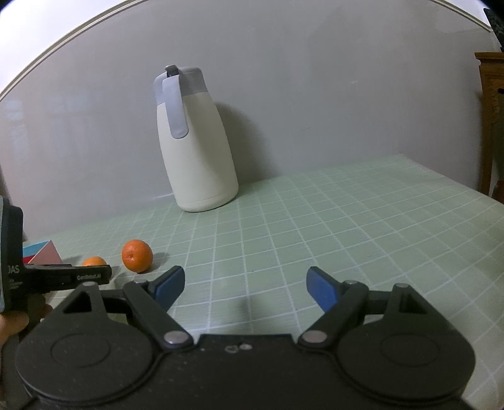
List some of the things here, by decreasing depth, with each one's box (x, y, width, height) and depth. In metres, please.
- white thermos jug: [154, 65, 84, 147], 0.386 m
- orange fruit: [81, 256, 26, 10], 0.267 m
- orange fruit: [121, 239, 32, 34], 0.265 m

